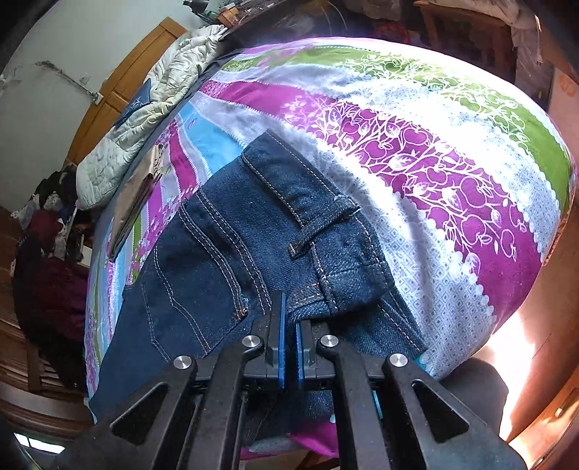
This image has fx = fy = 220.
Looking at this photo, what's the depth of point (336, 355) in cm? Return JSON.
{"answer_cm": 7.2}
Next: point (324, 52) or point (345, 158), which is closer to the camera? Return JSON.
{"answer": "point (345, 158)"}
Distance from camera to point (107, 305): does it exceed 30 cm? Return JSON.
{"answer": true}
